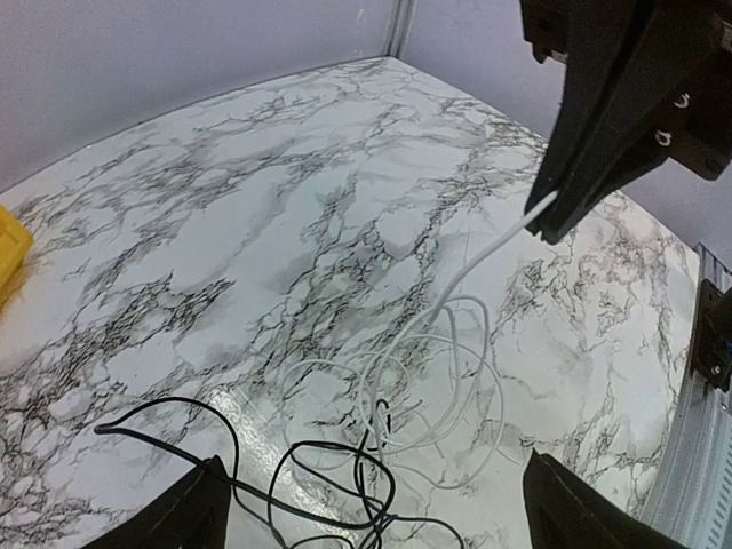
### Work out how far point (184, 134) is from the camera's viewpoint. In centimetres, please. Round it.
approx. 43 centimetres

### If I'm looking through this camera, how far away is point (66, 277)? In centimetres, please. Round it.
approx. 27 centimetres

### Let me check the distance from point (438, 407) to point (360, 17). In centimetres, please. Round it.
approx. 70 centimetres

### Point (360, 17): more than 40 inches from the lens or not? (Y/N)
N

